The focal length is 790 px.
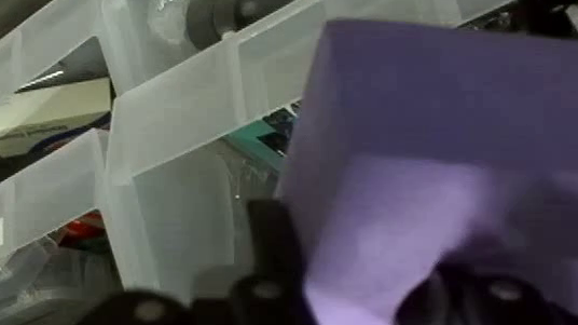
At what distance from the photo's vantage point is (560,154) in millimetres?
129

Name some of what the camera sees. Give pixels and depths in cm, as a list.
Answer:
- purple box [544,114]: 13.6 cm

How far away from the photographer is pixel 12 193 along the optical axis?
0.463m

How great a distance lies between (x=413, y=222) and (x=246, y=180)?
0.351m

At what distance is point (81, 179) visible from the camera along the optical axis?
427 mm

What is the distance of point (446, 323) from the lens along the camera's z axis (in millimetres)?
142

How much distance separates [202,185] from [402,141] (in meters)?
0.331

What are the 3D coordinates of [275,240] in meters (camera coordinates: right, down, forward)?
(-0.003, 0.014, 0.146)

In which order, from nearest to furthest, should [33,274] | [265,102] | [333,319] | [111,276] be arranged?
[333,319]
[265,102]
[33,274]
[111,276]

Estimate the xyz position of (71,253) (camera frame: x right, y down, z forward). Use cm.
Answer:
(-15.2, 6.4, 54.0)

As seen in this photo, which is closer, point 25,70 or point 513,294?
point 513,294

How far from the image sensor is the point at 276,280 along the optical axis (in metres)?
0.130

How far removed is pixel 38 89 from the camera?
603 mm

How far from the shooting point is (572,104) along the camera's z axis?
0.139 meters

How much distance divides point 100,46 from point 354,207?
0.376m

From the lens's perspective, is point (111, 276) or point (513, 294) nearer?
point (513, 294)

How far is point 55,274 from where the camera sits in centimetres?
52.3

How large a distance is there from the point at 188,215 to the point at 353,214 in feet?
1.009
